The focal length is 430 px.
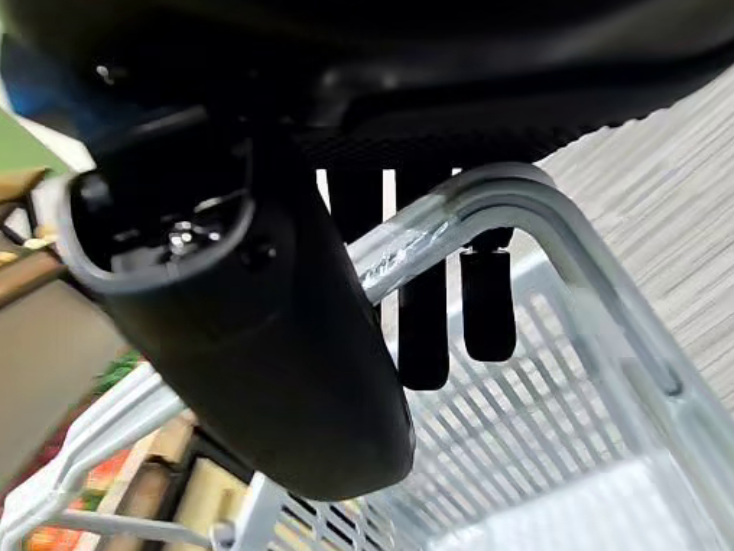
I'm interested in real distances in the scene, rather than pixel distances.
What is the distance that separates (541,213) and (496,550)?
1.114 feet

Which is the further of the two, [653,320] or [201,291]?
[653,320]

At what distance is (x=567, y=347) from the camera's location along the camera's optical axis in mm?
319

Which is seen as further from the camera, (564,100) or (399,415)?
(399,415)

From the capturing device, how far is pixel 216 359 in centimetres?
5.6

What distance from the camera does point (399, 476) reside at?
3.29 inches

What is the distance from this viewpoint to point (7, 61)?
0.057 m

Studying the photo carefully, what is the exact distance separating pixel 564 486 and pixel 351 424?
31.8 cm

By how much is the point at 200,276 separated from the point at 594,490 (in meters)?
0.353

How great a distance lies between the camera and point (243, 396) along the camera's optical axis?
0.060 metres

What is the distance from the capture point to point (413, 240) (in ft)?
0.317

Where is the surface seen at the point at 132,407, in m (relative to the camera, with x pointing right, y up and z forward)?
(-0.070, -0.039, 0.131)

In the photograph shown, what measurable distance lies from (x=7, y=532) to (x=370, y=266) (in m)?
0.182

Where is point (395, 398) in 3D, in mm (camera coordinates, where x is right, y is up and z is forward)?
(5, -22, 76)

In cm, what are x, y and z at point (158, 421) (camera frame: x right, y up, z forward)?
(-6.2, -4.4, 13.0)

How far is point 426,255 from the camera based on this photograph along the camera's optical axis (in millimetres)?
97

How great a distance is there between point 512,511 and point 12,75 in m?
0.380

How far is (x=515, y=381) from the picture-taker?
32.9 centimetres

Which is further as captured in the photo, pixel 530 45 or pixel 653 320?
pixel 653 320

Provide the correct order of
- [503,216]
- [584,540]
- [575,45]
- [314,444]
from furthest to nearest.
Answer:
[584,540] > [503,216] > [314,444] > [575,45]

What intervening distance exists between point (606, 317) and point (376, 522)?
30.7cm

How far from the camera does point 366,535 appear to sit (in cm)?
31.9

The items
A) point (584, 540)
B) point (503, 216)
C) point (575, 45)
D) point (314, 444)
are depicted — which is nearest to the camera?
point (575, 45)
